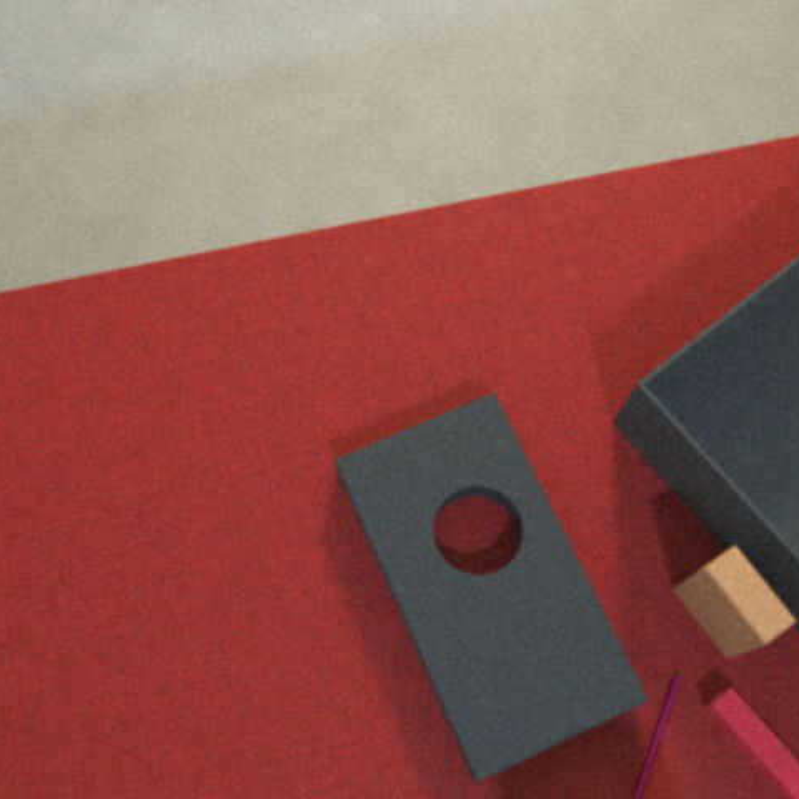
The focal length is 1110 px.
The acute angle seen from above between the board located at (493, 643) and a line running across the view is 66°.
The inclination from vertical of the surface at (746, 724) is 89°.
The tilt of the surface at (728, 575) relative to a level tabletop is 0°.
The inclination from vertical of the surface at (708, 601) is 0°.
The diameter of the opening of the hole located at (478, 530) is 3.7 cm.
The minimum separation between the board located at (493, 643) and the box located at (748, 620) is 3.4 cm.
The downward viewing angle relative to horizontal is 71°.
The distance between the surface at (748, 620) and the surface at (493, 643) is 9.7 cm.
